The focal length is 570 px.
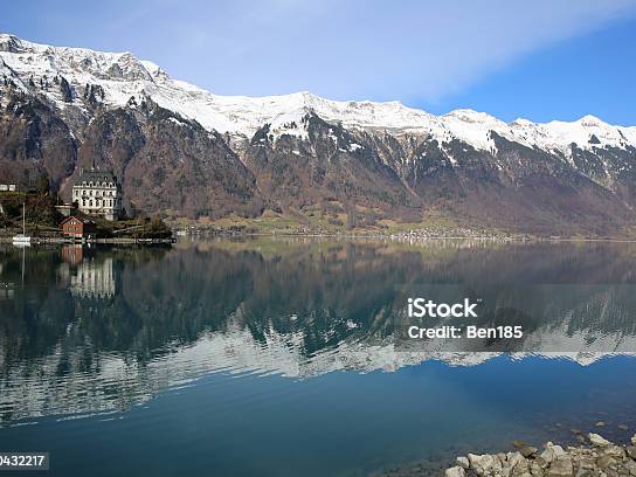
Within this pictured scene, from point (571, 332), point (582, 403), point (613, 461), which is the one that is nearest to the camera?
point (613, 461)

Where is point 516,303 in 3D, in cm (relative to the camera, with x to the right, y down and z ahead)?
(2687, 883, 7614)

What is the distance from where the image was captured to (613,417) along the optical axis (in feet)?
101

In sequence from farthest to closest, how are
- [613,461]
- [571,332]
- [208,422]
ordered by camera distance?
[571,332] → [208,422] → [613,461]

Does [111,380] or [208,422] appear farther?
[111,380]

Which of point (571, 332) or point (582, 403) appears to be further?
point (571, 332)

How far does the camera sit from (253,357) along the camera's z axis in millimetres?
42106

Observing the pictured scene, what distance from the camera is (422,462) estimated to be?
24.3 metres

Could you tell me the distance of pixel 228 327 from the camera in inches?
2122

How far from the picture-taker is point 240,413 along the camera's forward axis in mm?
29885

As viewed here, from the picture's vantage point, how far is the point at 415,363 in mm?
42695

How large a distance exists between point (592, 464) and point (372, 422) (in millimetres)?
10470

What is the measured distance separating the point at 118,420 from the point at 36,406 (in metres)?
4.82

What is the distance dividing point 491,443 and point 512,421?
3.87m

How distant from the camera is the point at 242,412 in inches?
1185

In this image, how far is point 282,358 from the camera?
139 ft

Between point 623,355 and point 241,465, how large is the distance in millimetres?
38442

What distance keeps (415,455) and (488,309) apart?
49.3 meters

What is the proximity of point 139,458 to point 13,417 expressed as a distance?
798 centimetres

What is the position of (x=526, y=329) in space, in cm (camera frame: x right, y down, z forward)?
(2173, 945, 5843)

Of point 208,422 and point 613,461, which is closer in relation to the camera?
point 613,461

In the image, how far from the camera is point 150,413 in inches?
1140

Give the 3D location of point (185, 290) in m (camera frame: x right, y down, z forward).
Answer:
(-18.29, 7.21, 78.46)
